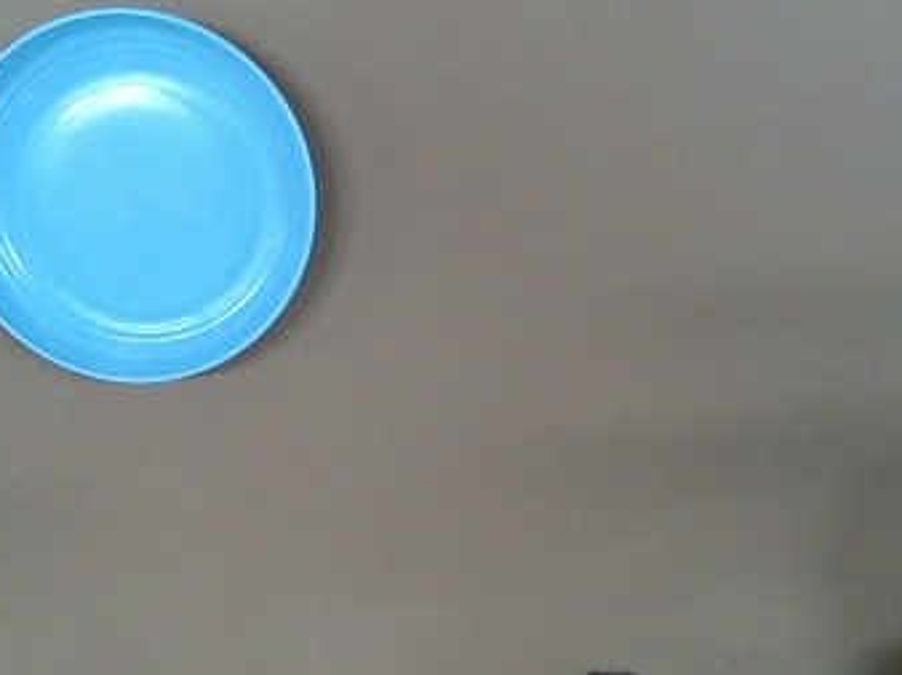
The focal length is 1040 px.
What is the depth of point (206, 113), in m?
0.554
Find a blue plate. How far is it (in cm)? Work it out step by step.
Pixel: (132, 193)
Edges: (130, 9), (130, 382)
Apparent size = 382 − 9 = 373 px
Physical size ≈ 20.2 cm
Depth = focal length × physical size / apparent size = 1040 × 20.2 / 373 = 56.3 cm
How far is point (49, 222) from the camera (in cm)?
57.0
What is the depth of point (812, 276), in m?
0.574
